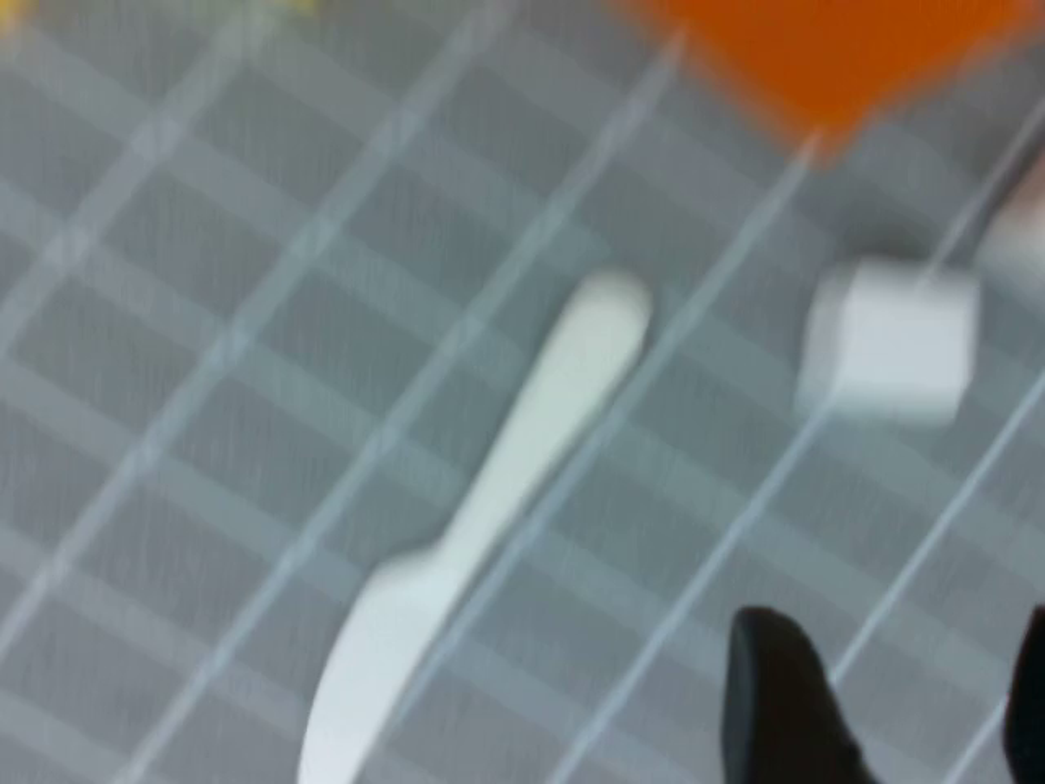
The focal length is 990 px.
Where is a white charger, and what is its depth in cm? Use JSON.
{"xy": [890, 330], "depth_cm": 27.4}
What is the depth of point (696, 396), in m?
0.292
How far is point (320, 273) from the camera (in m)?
0.272
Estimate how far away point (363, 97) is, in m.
0.275
